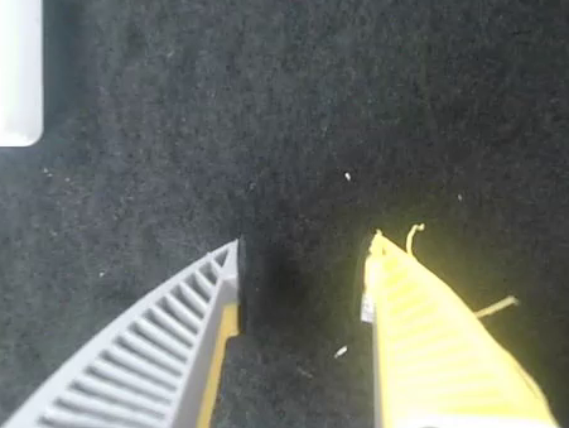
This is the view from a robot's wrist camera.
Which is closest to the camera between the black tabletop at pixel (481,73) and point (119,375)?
point (119,375)
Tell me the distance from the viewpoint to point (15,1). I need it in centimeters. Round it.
about 11 cm
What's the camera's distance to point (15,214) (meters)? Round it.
about 0.13 m
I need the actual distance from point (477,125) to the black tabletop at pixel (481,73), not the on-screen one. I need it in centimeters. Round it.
about 1 cm
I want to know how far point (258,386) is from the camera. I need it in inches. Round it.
about 5 in
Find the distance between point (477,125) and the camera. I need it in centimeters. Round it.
about 13 cm
